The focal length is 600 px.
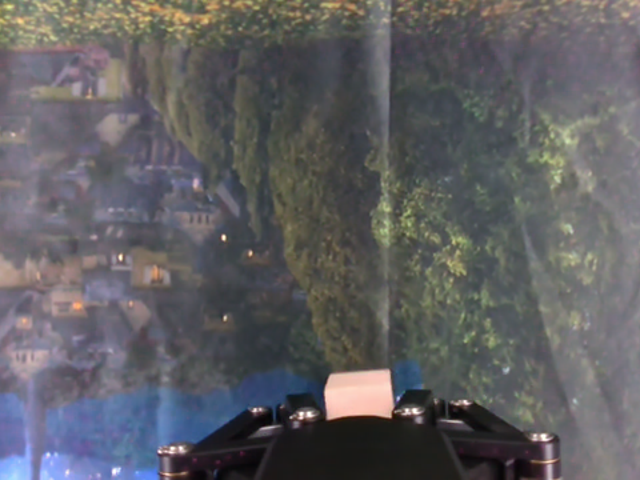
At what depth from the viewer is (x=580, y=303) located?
0.279 meters

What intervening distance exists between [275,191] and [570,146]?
0.142 metres

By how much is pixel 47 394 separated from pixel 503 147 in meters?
0.249

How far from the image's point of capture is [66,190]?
0.300 meters

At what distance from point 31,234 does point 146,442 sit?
0.375 feet

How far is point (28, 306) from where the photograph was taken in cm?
30.1

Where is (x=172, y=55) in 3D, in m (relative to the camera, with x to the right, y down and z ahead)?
(-0.070, -0.088, 0.296)

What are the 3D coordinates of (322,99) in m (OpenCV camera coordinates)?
(0.001, -0.067, 0.290)

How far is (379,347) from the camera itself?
0.940ft

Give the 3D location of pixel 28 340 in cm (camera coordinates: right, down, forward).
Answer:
(-14.0, 4.9, 30.1)

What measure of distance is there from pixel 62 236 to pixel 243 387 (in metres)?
0.113

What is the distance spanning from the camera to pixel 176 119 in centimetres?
29.6

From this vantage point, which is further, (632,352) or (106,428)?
(106,428)

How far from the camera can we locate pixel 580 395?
27.9 cm

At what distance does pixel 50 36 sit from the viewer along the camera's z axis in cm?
30.1

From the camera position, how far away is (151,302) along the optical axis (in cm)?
29.6

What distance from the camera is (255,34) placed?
0.962 ft

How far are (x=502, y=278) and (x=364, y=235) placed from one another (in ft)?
0.226

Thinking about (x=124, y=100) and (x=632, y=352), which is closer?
(x=632, y=352)

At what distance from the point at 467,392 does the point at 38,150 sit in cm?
23.6
